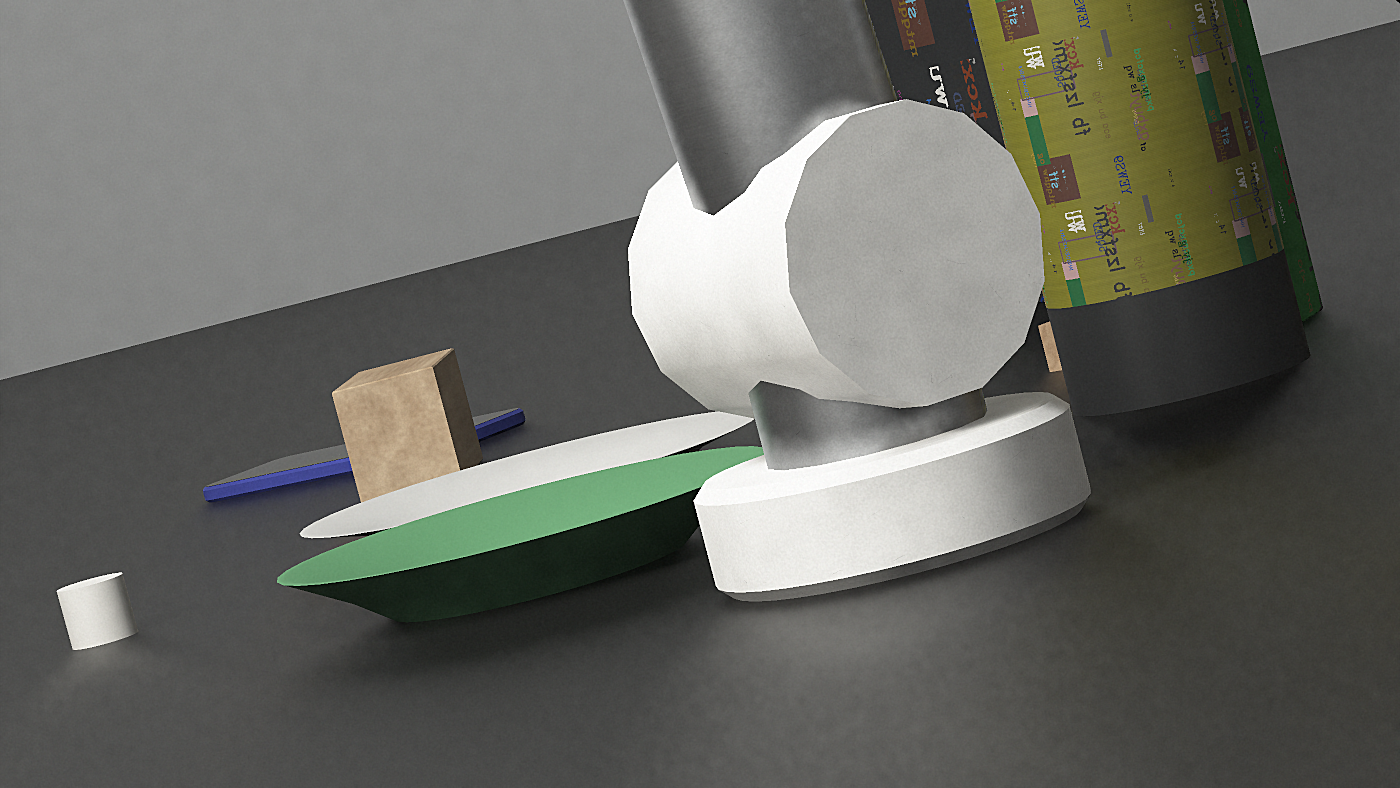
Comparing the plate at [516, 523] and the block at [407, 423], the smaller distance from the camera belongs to the plate.
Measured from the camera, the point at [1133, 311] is 1.5 meters away.
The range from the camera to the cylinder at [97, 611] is 1.6 meters.
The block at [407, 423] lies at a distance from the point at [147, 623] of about 0.3 meters.
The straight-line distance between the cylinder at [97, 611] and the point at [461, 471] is 0.2 meters.
